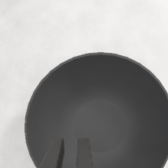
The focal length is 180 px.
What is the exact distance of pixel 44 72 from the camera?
10.42 inches

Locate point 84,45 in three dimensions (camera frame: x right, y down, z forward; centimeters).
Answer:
(0.1, -5.8, 26.5)

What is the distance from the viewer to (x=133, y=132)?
0.239 meters

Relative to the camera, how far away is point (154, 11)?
266 mm

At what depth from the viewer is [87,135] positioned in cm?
24.5

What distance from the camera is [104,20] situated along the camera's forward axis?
0.269 m

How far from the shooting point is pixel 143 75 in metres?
0.208

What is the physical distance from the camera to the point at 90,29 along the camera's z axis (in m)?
0.268

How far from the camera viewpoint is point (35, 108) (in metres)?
0.213

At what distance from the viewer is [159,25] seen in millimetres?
262

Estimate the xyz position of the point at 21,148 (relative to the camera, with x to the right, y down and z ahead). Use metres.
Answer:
(-0.098, 0.099, 0.253)

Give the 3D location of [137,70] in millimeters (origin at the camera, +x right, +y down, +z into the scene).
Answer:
(64, -17, 208)
